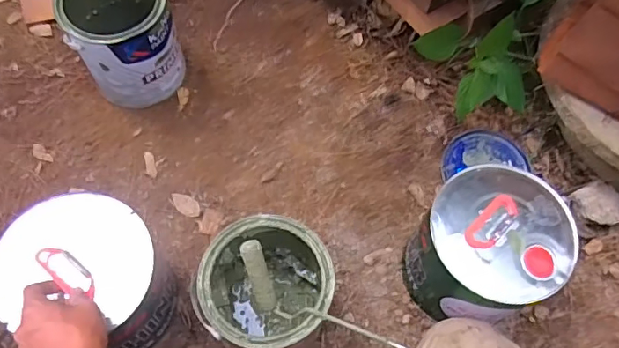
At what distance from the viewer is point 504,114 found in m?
1.022

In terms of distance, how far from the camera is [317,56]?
1055 millimetres

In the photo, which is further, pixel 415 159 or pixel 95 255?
pixel 415 159

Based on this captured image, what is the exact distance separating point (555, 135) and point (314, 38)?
50.4cm

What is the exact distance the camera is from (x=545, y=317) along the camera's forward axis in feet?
2.802

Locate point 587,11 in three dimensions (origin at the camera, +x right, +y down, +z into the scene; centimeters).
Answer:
(40.5, -23.7, 76.8)

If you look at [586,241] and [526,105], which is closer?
[586,241]

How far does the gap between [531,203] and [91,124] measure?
772 mm

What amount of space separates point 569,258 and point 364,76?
52.5 cm

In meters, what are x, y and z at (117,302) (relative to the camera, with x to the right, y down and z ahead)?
(-0.232, 0.156, 0.626)

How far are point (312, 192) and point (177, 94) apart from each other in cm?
32.7

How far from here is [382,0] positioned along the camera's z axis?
3.566ft

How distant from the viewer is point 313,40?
1.068m

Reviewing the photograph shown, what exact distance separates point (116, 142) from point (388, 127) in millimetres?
511

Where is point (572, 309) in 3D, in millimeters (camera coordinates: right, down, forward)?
(438, 226, 866)

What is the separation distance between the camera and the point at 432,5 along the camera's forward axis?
93.4 centimetres

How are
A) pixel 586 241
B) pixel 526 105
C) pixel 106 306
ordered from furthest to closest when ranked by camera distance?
pixel 526 105 → pixel 586 241 → pixel 106 306

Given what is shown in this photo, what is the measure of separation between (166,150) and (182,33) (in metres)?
0.269

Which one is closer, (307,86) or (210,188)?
(210,188)

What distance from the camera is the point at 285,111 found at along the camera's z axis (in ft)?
3.279

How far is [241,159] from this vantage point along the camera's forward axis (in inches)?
37.59

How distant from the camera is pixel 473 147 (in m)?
0.975

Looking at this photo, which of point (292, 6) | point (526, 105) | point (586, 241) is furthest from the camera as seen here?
point (292, 6)
